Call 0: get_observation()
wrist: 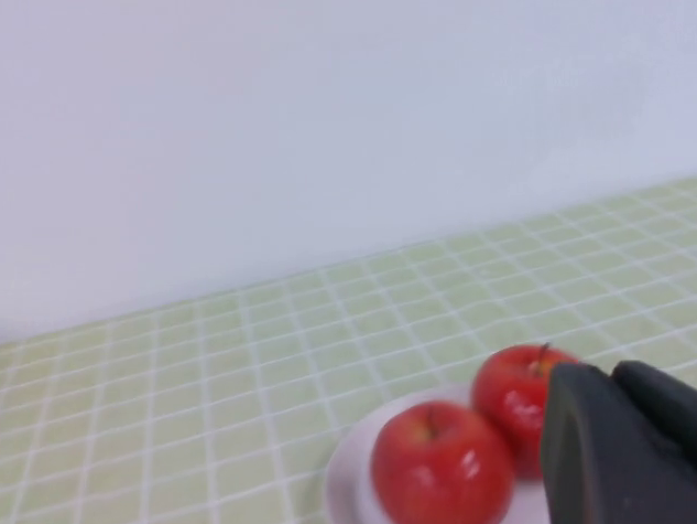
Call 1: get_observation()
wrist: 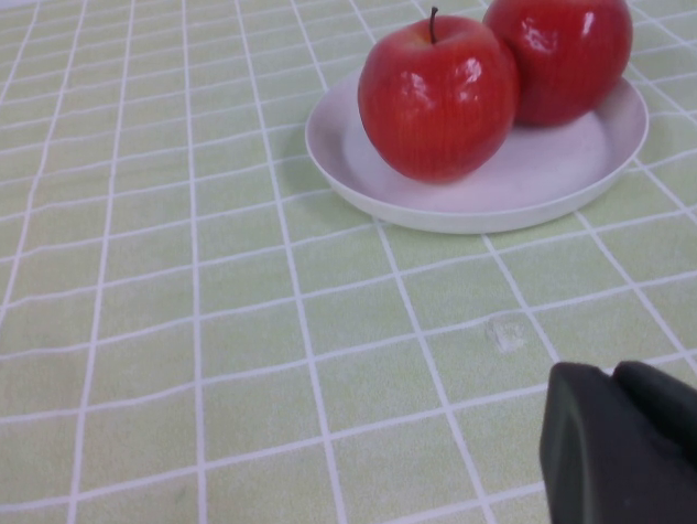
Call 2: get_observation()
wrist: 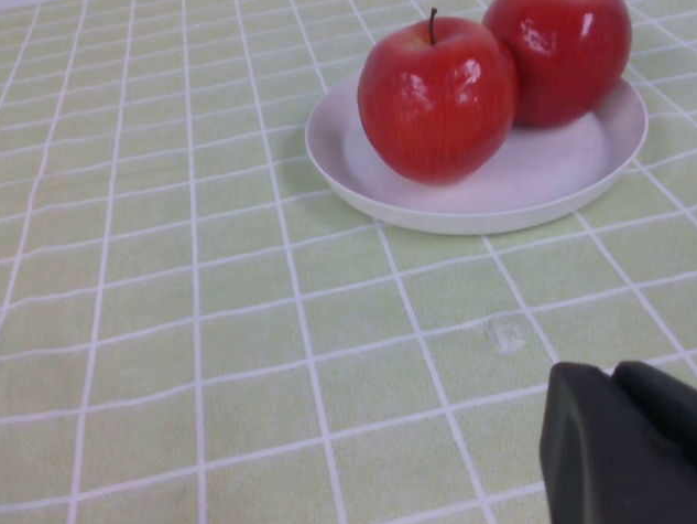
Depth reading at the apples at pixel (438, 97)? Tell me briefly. Maybe 12.0 inches.
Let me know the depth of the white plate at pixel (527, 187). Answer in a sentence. The white plate at pixel (527, 187) sits about 13.7 inches away.
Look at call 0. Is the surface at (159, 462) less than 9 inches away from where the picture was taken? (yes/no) no
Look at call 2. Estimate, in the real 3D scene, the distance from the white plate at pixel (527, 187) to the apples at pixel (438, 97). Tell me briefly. roughly 3.0 inches
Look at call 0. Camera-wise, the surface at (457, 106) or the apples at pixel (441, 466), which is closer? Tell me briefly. Going with the apples at pixel (441, 466).
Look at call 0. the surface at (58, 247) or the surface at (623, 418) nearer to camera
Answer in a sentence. Pretty sure it's the surface at (623, 418).
